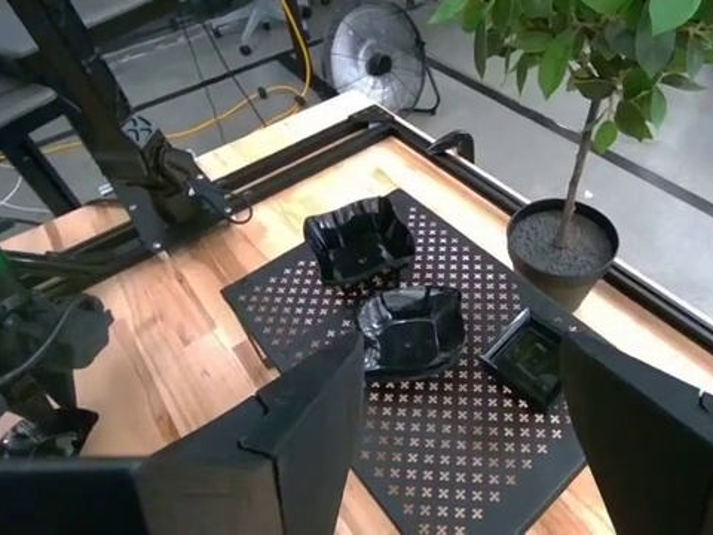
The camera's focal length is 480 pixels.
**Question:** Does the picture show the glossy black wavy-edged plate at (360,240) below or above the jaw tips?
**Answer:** above

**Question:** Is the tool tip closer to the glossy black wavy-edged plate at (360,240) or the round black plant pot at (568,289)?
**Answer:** the glossy black wavy-edged plate

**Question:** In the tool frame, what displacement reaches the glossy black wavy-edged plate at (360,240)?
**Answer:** left 7.4 cm, down 8.3 cm and forward 35.2 cm

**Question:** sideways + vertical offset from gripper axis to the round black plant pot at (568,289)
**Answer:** right 14.0 cm and down 14.4 cm

